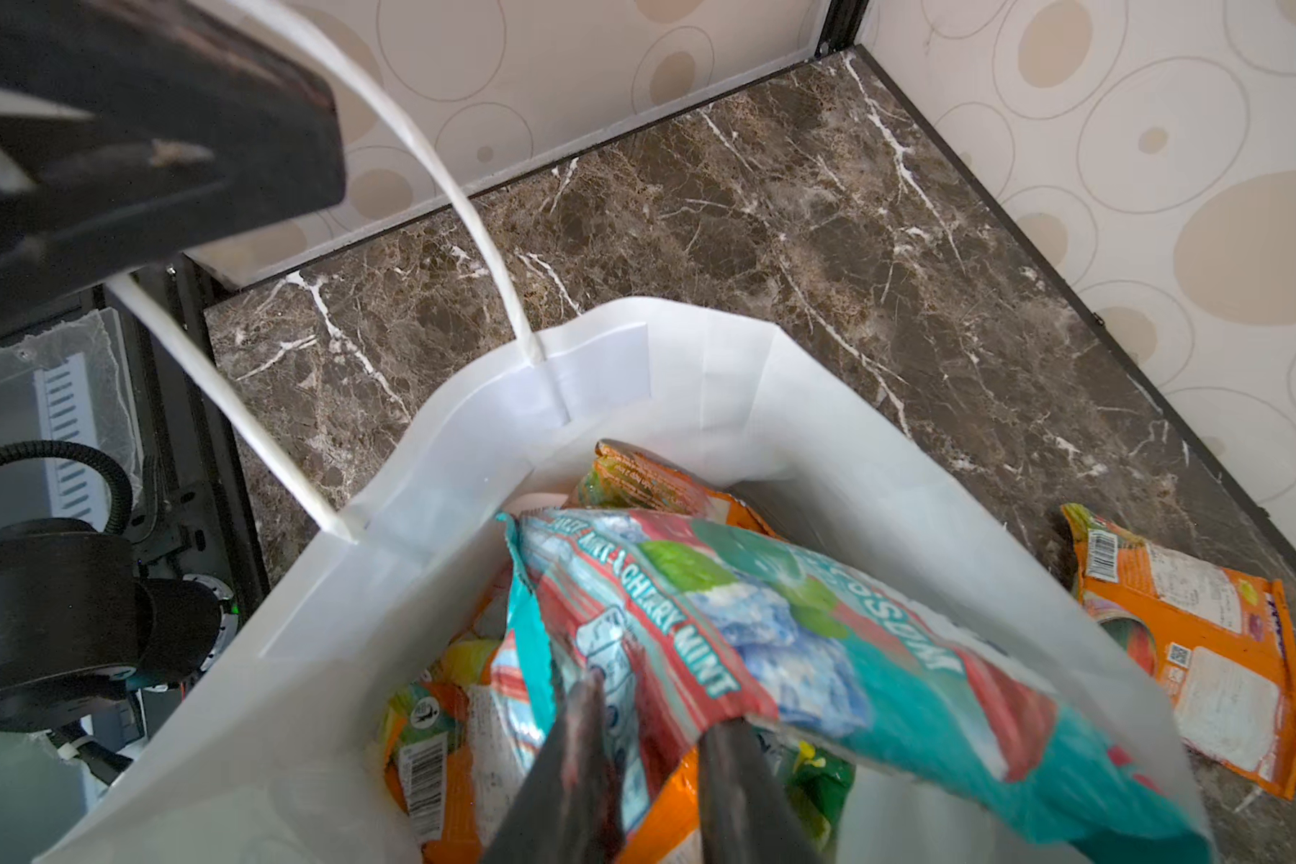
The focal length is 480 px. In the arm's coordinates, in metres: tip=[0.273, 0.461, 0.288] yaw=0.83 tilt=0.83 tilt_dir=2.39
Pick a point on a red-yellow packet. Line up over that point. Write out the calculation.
Red-yellow packet: at (1198, 619)
Where the gripper would land: (642, 703)
Error right in the picture ≈ 0.381 m
Error up in the picture ≈ 0.012 m
Picture right, in the arm's axes = (cos(yaw), sin(yaw)) = (cos(0.83), sin(0.83)) = (0.675, 0.738)
Picture up, in the arm's axes = (-sin(yaw), cos(yaw)) = (-0.738, 0.675)
Move = error right × picture right + error up × picture up = 0.381 × (0.675, 0.738) + 0.012 × (-0.738, 0.675) = (0.248, 0.289) m
New position = tip + move = (0.273, 0.461) + (0.248, 0.289) = (0.521, 0.750) m
Length of the move = √(0.248² + 0.289²) = 0.381 m
Already lined up (within 0.02 m)? 0.381 ≥ 0.02, so no
